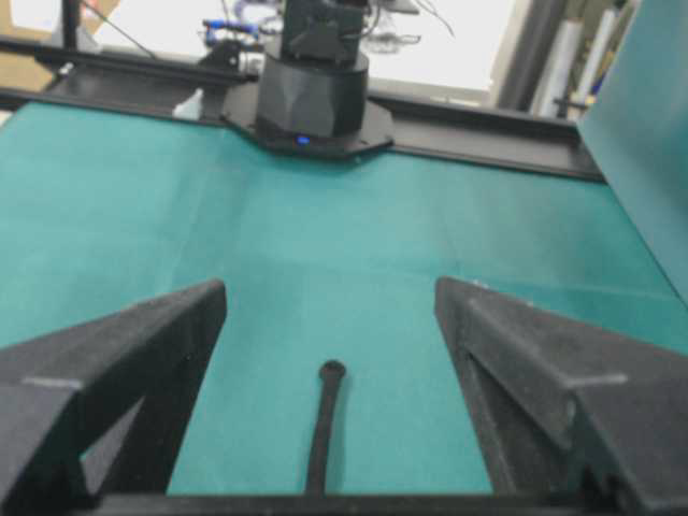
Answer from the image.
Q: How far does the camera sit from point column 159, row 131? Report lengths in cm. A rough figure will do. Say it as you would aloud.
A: Seventy-six centimetres
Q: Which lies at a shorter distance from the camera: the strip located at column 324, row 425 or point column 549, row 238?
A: The strip located at column 324, row 425
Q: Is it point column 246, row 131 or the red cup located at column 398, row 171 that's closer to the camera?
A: No red cup in view
